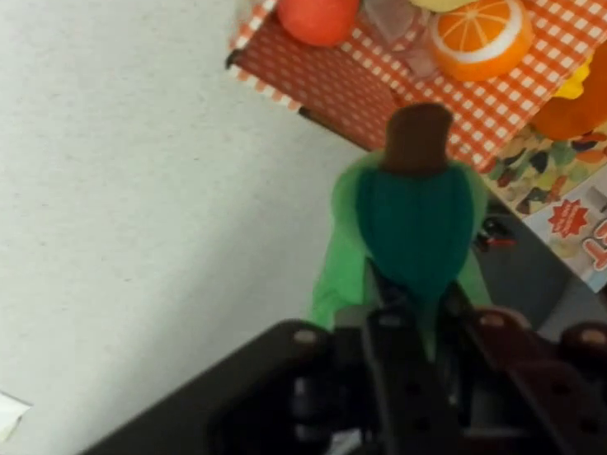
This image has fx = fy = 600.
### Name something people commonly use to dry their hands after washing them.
A towel

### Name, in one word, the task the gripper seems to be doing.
Grasping

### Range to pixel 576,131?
About 42.5 centimeters.

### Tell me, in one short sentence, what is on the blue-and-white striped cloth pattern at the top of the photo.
The pattern is not blue-and-white stripes but orange-and-white checks, with toy food such as an orange on it.

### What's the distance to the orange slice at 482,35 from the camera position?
About 35.0 centimeters.

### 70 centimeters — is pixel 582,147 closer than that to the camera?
Yes.

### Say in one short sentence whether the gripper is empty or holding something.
The gripper appears to be holding a green object with a brown top.

